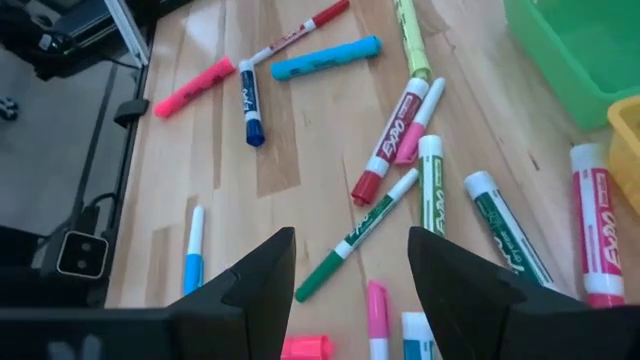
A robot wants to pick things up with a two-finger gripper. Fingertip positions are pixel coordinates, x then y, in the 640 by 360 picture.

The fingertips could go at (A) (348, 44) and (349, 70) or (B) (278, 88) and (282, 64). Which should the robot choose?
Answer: A

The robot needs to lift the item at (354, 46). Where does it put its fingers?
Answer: [[323, 47], [335, 77]]

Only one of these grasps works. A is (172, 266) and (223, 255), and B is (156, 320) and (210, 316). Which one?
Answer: A

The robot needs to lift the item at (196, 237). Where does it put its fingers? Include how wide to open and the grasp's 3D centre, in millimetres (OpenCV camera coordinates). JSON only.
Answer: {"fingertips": [[185, 247], [213, 241]], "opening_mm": 33, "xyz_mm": [-116, 58, 308]}

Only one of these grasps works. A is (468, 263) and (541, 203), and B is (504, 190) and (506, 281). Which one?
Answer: A

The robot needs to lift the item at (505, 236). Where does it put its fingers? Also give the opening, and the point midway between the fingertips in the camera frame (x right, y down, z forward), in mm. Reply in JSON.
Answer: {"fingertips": [[473, 239], [532, 217]], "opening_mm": 39, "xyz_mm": [120, 30, 214]}

